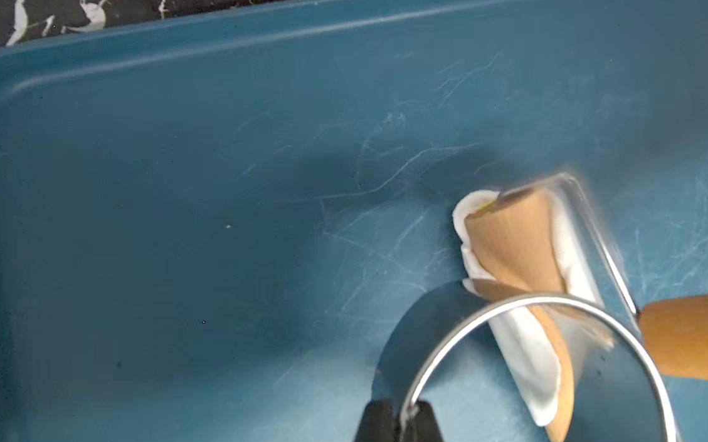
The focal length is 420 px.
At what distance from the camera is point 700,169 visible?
180mm

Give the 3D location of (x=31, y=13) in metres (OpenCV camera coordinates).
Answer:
(-0.120, -0.074, 0.168)

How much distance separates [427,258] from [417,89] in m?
0.066

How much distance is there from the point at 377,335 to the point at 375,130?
7.6cm

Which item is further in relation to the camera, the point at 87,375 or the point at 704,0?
the point at 704,0

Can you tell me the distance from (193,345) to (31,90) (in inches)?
4.11

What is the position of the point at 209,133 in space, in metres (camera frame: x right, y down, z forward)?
(-0.054, -0.032, 0.167)

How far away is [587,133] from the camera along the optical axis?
17.7 centimetres

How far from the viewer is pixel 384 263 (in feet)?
0.557

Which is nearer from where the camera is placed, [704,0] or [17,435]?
[17,435]

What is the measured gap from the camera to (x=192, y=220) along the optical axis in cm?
16.6

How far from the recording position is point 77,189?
164 millimetres

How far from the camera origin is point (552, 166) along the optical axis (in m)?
0.175

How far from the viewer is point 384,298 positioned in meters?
0.169

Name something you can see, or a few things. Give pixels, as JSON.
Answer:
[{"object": "shiny metal ring cutter", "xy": [616, 437]}]

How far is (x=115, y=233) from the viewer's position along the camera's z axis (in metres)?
0.164

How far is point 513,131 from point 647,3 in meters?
0.095
